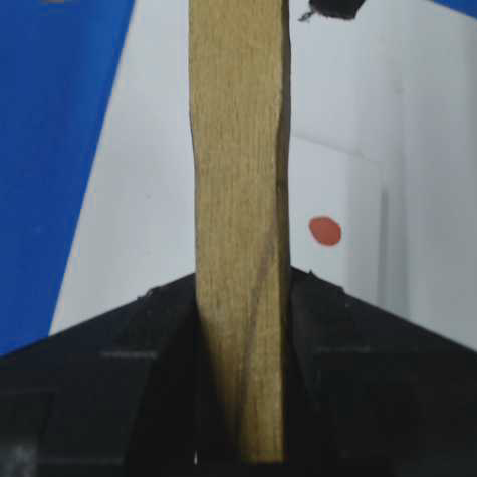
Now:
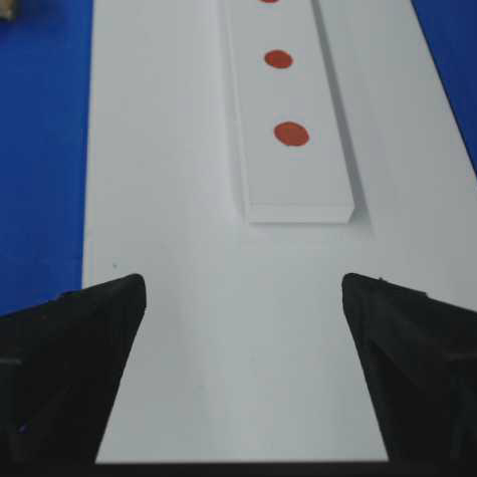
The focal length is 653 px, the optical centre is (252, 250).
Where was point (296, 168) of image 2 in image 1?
out of view
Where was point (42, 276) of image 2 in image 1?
out of view
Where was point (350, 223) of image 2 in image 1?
out of view
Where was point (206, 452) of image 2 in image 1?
out of view
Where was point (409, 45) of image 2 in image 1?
[459, 316]
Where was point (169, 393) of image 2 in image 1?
out of view
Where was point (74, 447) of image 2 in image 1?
on the gripper
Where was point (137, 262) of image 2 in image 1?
out of view
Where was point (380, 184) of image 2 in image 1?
out of view
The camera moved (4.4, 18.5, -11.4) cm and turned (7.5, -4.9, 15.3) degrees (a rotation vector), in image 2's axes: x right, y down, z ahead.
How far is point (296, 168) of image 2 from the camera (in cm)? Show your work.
In image 1: out of view, so can't triangulate
Depth ≈ 34.9 cm
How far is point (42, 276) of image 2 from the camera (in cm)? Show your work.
In image 1: out of view, so can't triangulate
Depth ≈ 32.2 cm
